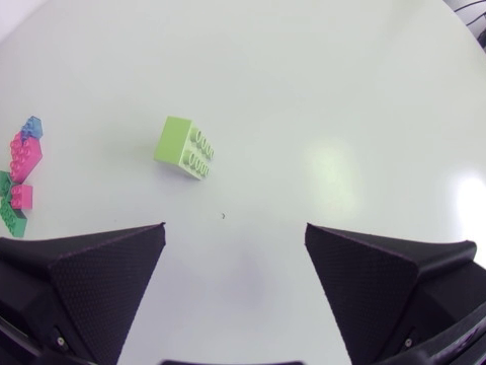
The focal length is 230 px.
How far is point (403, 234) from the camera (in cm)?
17.4
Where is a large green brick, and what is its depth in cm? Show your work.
Pixel: (184, 151)
Endpoints: (178, 167), (195, 126)
Apparent size = √((195 - 178)² + (167 - 126)²) = 44 px
True size ≈ 2.9 cm
Distance from the camera = focal length × true size / apparent size = 230 × 2.9 / 44 = 15.2 cm
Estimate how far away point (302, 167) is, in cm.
19.5
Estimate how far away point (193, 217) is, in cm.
19.5
